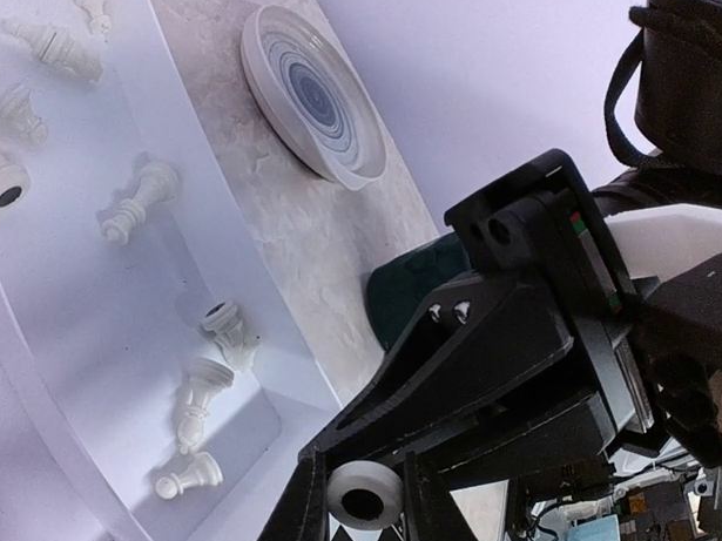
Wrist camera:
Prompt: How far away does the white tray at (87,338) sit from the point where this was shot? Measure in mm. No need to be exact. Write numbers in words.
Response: one hundred twenty-two millimetres

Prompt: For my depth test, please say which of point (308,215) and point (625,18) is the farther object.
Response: point (625,18)

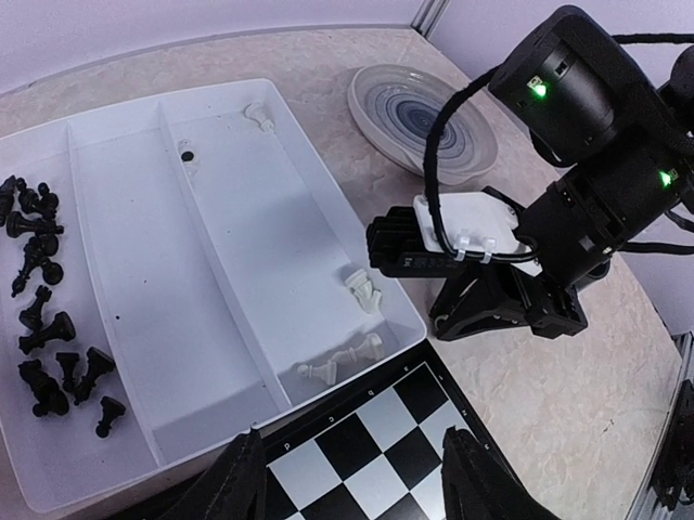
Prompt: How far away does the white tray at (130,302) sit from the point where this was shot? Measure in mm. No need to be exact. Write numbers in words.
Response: two hundred twenty-two millimetres

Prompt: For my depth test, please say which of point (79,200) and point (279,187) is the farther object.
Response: point (279,187)

